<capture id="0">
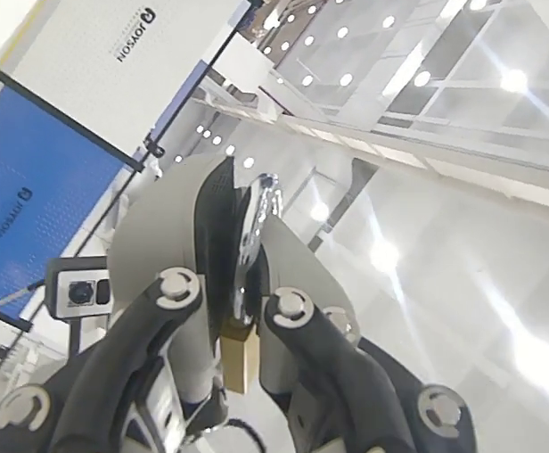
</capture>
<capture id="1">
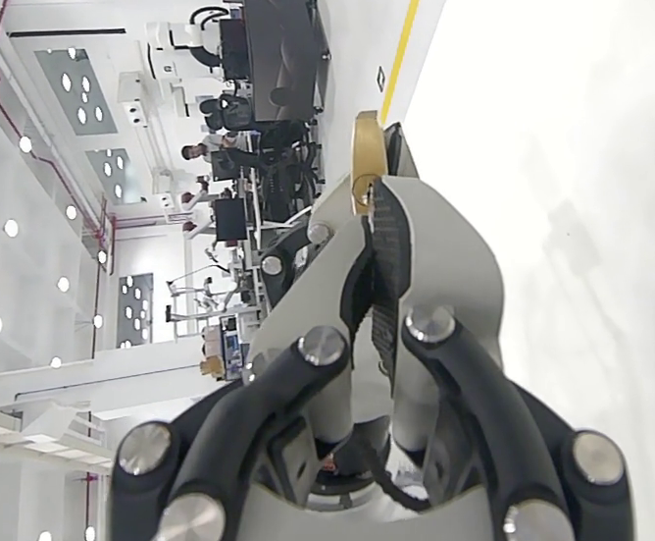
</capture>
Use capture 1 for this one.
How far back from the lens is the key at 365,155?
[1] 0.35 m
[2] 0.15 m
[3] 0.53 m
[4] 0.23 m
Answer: 2
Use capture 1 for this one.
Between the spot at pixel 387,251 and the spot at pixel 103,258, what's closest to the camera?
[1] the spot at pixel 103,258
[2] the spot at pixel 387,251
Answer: 2
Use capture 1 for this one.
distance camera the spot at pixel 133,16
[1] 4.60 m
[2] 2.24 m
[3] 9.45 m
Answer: 1
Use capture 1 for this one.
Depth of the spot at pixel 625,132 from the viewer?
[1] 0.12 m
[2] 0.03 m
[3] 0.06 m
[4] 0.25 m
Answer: 4
